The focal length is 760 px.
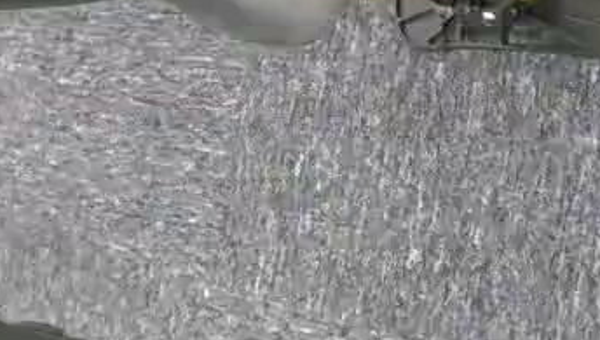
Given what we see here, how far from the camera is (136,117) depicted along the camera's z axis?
0.943 m

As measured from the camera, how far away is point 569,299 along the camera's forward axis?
650 mm

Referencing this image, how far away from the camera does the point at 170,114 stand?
3.006 feet

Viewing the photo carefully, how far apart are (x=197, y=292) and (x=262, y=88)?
0.243 m

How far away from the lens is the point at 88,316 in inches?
37.53

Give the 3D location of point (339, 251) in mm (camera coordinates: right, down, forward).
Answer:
(41, 85, 778)

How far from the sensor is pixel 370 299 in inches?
29.69

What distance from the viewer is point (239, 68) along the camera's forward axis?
86.7cm

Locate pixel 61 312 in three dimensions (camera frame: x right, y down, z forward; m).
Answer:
(-0.301, 0.183, 0.976)

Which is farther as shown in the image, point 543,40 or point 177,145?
point 177,145

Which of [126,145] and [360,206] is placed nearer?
[360,206]

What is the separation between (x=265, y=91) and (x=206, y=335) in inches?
11.11

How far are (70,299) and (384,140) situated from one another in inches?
18.50

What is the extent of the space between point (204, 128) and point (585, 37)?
43.5 centimetres

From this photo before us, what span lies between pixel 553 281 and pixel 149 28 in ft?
1.874

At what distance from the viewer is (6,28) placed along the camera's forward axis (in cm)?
108.5

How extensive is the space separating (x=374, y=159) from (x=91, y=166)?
39.7 centimetres

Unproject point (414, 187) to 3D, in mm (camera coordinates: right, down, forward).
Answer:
(113, 18, 740)

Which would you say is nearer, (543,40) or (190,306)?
(543,40)

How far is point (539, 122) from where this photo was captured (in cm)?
67.7

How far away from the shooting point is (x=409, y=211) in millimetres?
741
